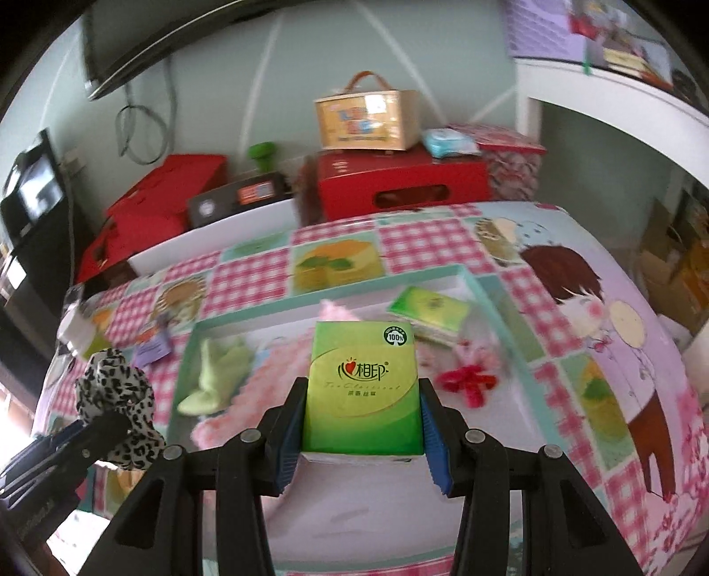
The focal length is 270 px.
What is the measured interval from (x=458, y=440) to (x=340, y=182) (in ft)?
1.51

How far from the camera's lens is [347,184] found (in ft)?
1.46

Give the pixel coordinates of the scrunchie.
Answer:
(115, 391)

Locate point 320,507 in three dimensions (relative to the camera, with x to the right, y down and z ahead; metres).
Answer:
(-0.027, 0.136, 0.154)

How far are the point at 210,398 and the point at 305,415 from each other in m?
0.12

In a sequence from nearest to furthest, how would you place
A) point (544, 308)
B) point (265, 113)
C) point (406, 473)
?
point (406, 473), point (544, 308), point (265, 113)

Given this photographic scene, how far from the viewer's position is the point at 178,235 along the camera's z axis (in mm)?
426

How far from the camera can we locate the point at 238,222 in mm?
424

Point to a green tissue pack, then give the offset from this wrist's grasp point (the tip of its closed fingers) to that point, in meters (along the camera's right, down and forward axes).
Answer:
[360, 385], offset (-0.001, -0.008, -0.026)

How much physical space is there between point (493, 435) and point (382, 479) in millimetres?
87

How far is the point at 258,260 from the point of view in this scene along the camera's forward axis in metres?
0.36

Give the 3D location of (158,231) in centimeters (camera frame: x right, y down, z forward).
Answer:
(-39.6, -16.1, 41.2)

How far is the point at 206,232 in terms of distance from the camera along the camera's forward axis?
0.42 meters

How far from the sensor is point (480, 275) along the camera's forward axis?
285mm

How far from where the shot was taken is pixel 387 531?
0.14 m

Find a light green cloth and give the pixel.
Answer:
(217, 372)

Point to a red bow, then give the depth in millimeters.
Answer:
(464, 381), 184 millimeters

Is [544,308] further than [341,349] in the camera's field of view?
Yes

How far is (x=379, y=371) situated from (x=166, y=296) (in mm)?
397

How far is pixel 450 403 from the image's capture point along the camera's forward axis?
0.19 m

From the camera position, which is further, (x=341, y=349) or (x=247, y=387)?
(x=247, y=387)
